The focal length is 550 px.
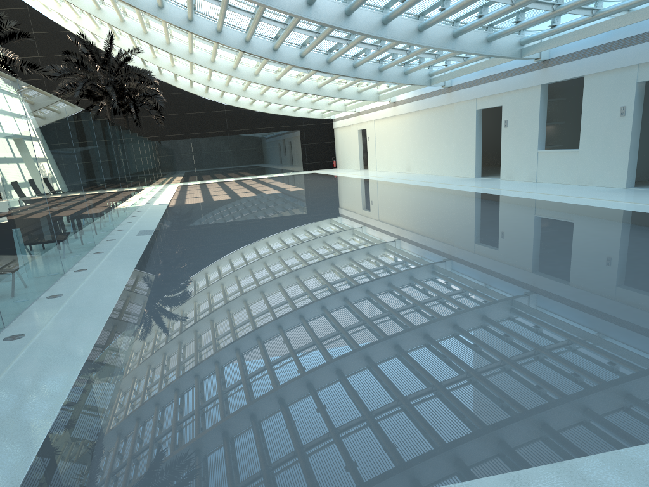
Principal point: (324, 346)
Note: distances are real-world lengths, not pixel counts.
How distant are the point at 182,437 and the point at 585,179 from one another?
14200mm

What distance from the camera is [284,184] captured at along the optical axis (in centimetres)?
2645

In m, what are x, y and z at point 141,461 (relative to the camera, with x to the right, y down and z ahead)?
(-0.99, 0.62, 3.00)

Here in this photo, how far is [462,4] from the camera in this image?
11663 mm

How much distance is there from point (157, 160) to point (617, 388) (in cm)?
3463

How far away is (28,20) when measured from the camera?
3236 centimetres

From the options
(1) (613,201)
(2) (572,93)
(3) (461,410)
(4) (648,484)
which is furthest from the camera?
(2) (572,93)

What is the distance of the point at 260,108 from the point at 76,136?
28.0 metres

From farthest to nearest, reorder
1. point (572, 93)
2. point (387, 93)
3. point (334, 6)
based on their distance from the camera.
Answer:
1. point (387, 93)
2. point (572, 93)
3. point (334, 6)

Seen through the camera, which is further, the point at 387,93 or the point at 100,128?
the point at 387,93

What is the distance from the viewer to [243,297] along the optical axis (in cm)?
622

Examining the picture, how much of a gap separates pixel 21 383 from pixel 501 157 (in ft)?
56.3

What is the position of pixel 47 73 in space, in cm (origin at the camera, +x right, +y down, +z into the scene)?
(-905, -891, 1808)

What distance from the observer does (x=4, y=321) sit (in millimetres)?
5639

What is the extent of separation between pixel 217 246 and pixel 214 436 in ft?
23.4

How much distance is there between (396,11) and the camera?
501 inches

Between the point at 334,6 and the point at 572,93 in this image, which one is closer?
the point at 334,6

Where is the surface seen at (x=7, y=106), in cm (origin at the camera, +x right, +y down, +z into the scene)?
(-388, -294, 676)

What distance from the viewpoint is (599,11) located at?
11.7 meters

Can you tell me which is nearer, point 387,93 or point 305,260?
point 305,260

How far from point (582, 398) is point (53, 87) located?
128 ft

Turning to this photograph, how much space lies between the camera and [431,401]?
3.40 m

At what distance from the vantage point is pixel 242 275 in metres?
7.36
